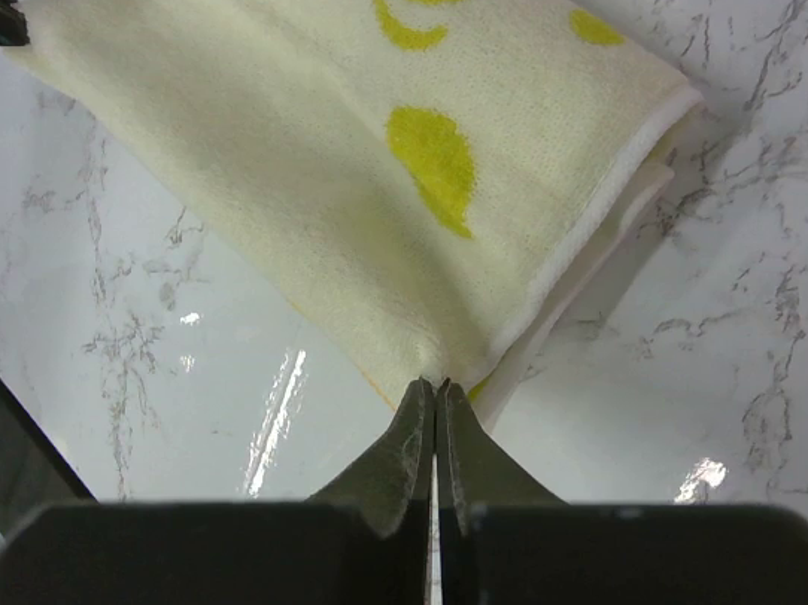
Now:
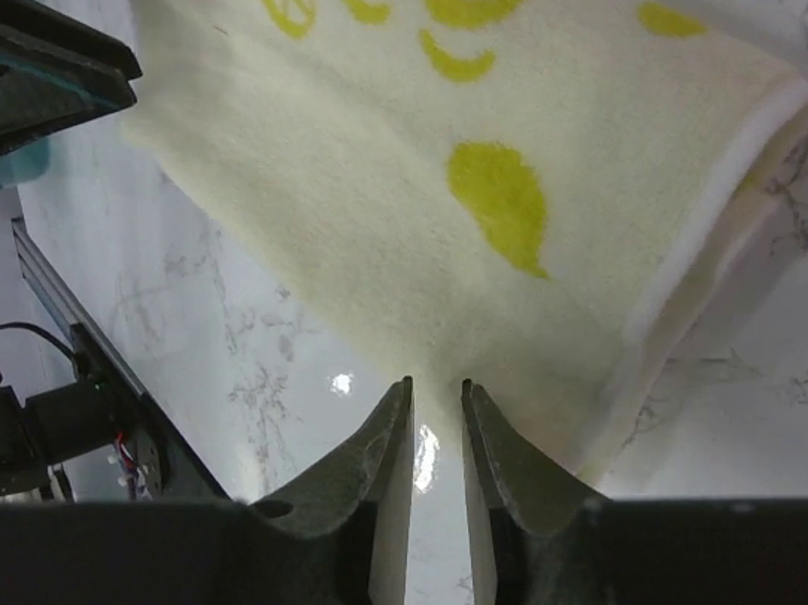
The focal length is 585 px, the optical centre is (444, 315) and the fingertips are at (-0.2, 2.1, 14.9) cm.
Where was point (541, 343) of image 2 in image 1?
[452, 295]
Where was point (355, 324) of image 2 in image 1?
[269, 271]
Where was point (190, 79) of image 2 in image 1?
[119, 0]
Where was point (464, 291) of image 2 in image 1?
[386, 245]
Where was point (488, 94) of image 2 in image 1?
[434, 65]
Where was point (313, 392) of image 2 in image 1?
[194, 344]
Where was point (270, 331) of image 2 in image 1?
[151, 278]
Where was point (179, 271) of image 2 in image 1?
[42, 207]
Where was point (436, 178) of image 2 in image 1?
[375, 134]
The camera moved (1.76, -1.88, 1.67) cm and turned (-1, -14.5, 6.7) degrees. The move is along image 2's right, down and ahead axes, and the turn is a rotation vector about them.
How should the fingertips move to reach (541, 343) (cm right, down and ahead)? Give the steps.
In image 1: (452, 295)
Lens distortion: small
Without the rotation = (452, 295) rotated by (1, 14.5, -6.7) degrees = (600, 274)
Parallax in y = 274 - 343 = -69 px
Pixels from centre = 274 - 315 = -41 px
Depth = (focal length * move down - pixels from centre * move ahead) / parallax = (585 * (-1.88) - (-41) * 1.67) / (-69) = (-1099.8 - (-68.47)) / (-69) = -1031.33 / (-69) = 14.9 cm
Right of the camera = (x - centre x) * depth / focal length = (541 - 444) * 14.9 / 585 = 2.5 cm
Down from the camera = (y - centre y) * depth / focal length = (343 - 315) * 14.9 / 585 = 0.7 cm
Offset = (right, down, depth) - fingertips = (2.5, 0.7, 14.9) - (-0.2, 2.1, 14.9) = (2.7, -1.4, 0.0) cm
Between the fingers? maybe
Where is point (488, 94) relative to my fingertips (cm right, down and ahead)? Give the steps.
In image 1: (434, 65)
Lens distortion: small
Without the rotation = (434, 65) rotated by (1, 14.5, -6.7) degrees = (554, 41)
Parallax in x = 554 - 488 = 66 px
Pixels from centre = 554 - 444 = 110 px
Depth = (focal length * move right - pixels from centre * move ahead) / parallax = (585 * 1.76 - 110 * 1.67) / 66 = (1029.6 - 183.7) / 66 = 845.9 / 66 = 12.8 cm
Right of the camera = (x - centre x) * depth / focal length = (488 - 444) * 12.8 / 585 = 1.0 cm
Down from the camera = (y - centre y) * depth / focal length = (94 - 315) * 12.8 / 585 = -4.8 cm
Offset = (right, down, depth) - fingertips = (1.0, -4.8, 12.8) - (-0.2, 2.1, 14.9) = (1.2, -6.9, -2.1) cm
Between the fingers? no
